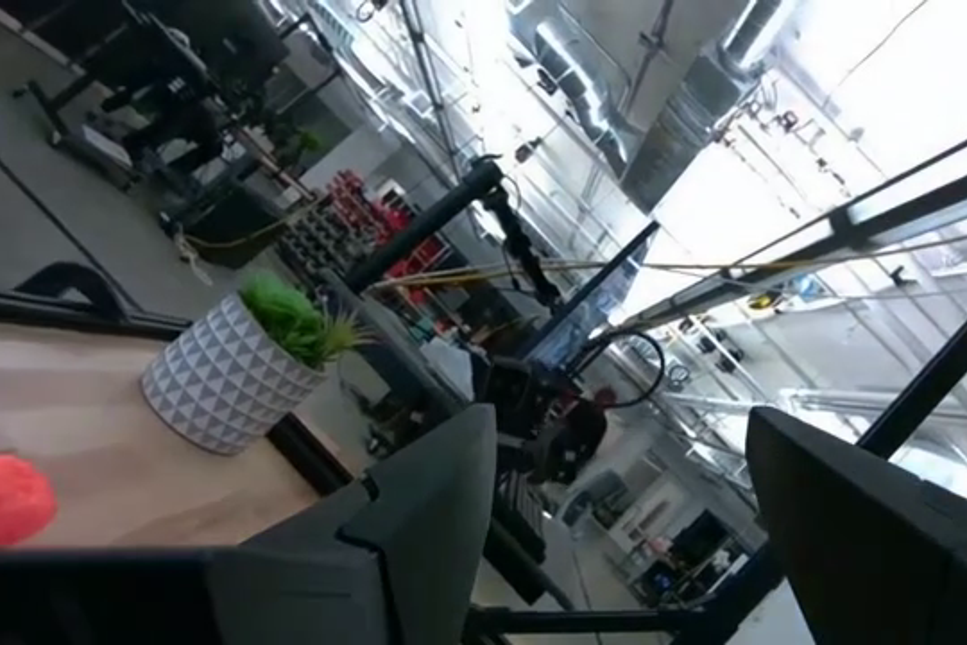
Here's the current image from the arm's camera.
**Question:** fingers to the orange ball how far
Give it in metres. No need to be exact.
**Answer:** About 0.39 m.

